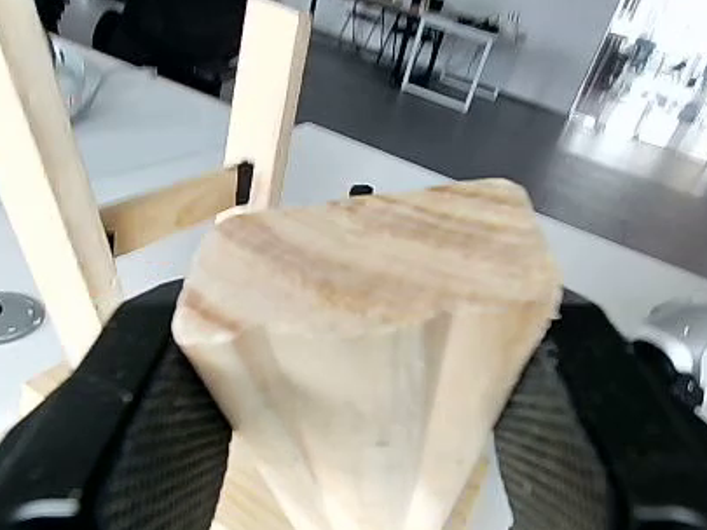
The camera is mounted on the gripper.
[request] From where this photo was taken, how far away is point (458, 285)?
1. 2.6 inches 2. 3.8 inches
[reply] 1.
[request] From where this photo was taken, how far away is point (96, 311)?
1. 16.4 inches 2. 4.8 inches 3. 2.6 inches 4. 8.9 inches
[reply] 4.
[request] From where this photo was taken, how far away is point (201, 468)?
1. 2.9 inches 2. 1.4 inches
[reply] 1.
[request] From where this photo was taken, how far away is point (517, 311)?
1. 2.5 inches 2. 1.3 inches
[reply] 1.
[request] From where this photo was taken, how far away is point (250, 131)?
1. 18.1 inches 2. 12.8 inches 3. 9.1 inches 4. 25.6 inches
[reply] 2.
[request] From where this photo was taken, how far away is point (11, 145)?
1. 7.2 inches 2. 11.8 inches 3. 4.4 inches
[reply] 1.
